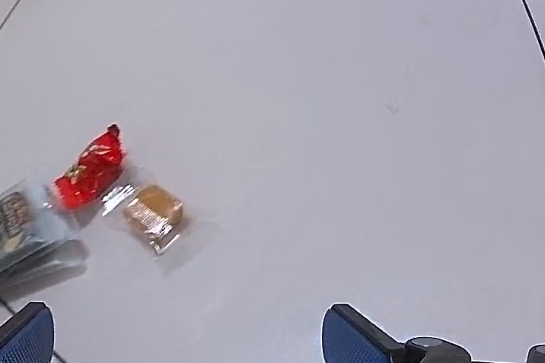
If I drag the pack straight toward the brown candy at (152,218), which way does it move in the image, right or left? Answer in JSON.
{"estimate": "right"}
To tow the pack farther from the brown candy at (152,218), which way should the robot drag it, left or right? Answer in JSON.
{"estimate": "left"}
